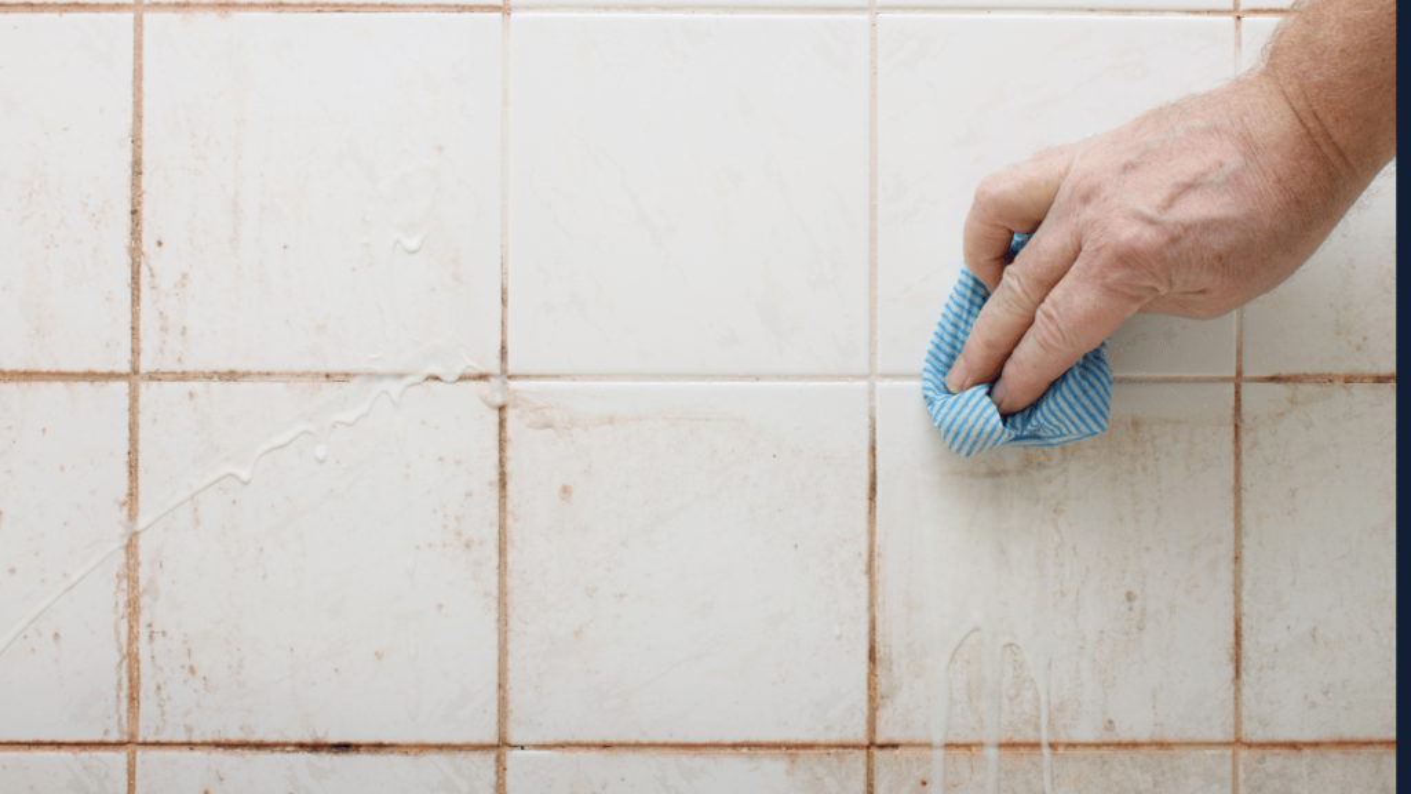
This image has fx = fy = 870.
distance camera the folded cleaning cloth seen at 976,407
(Unit: cm) A rough figure will do. Leave out the unit.
34

I'd like to know the width of the folded cleaning cloth seen at 976,407. (Unit: cm) A rough figure will do. Leave out the unit.
8

